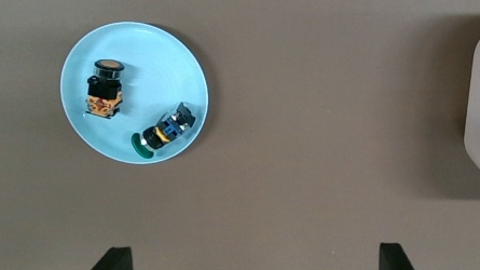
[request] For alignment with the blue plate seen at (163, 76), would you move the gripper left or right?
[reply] left
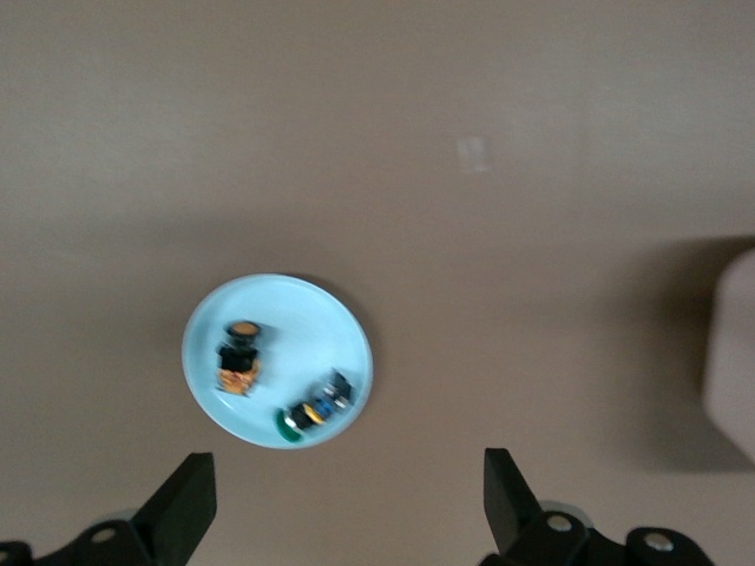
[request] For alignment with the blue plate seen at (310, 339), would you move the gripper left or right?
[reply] left
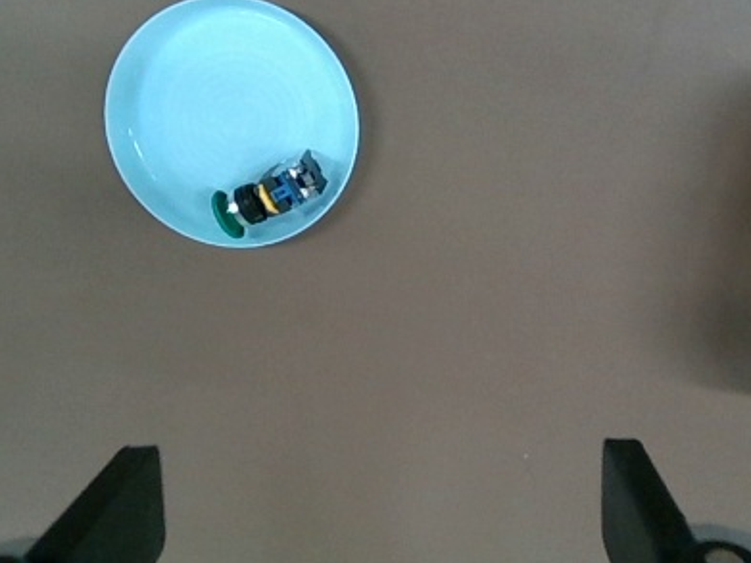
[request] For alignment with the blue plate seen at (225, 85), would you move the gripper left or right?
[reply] left
